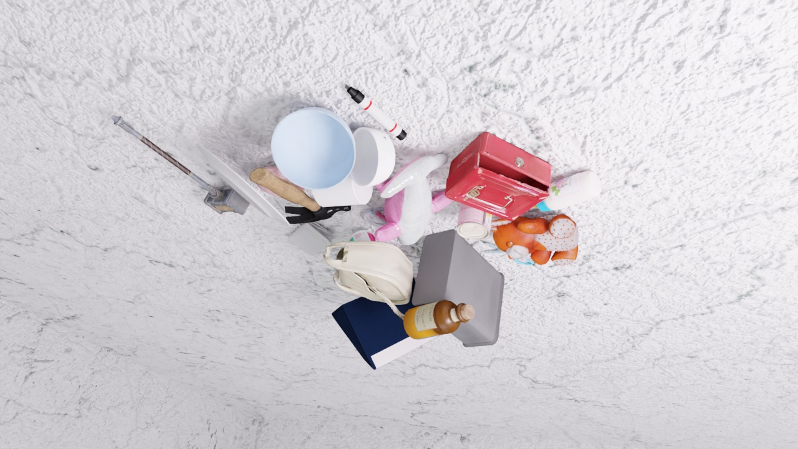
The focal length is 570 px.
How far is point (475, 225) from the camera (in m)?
1.113
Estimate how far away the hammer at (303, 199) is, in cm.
112.6
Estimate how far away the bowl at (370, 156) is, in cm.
102.9
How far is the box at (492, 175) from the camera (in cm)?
103.4
